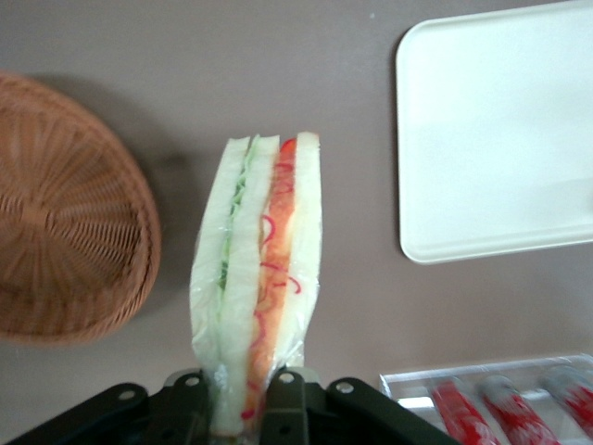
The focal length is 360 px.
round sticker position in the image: no round sticker visible
distance camera to the wrapped sandwich (centimeters): 13.8
est. distance the round reddish-brown wicker basket at 65,250 to the spot at 72,47 (centimeters): 22.1
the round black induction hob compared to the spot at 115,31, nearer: not in this picture
distance camera to the spot at 550,229 (centimeters): 44.7
foreground pick, the spot at 80,286 vs the spot at 246,320: spot at 246,320
pixel of the cream tray: 500,140
